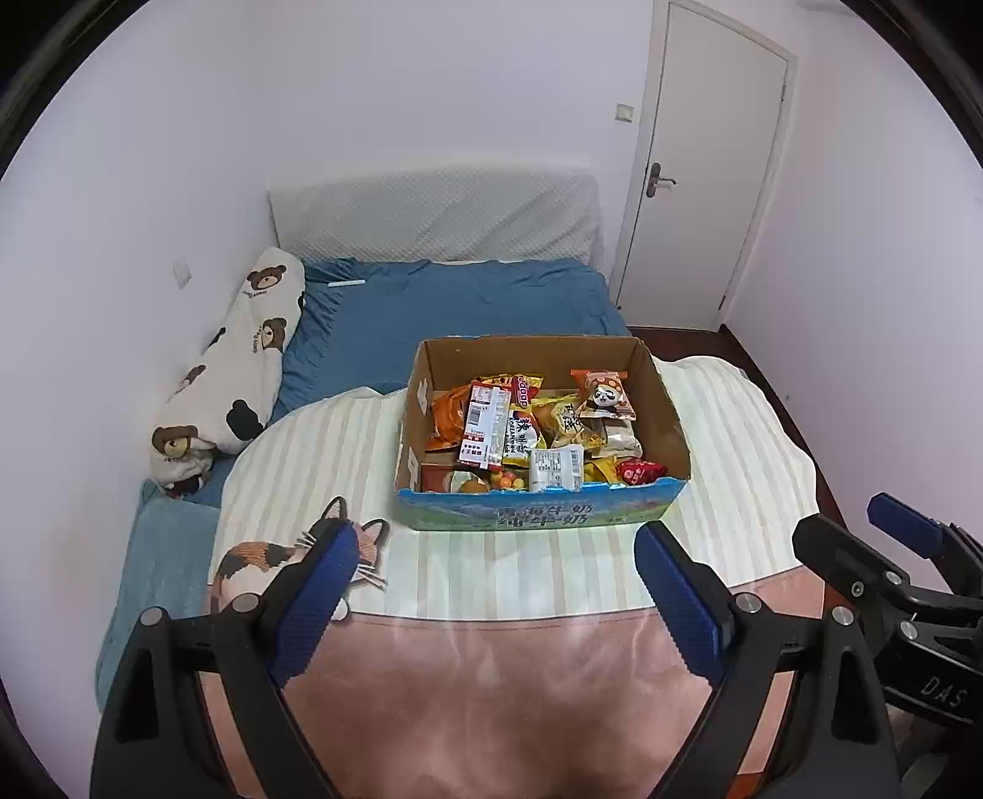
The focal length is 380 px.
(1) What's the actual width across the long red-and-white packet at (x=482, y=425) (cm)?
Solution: Maybe 5.5cm.
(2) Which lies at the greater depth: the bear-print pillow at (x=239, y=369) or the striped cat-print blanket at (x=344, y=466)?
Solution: The bear-print pillow lies farther out.
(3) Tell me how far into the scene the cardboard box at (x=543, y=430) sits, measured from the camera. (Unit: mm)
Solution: Maybe 539mm.
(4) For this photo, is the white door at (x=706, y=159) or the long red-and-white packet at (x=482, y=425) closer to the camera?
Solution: The long red-and-white packet is closest.
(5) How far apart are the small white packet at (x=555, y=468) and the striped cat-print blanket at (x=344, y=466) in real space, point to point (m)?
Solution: 0.283m or so.
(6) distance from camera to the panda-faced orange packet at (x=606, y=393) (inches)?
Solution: Roughly 19.4in from the viewpoint.
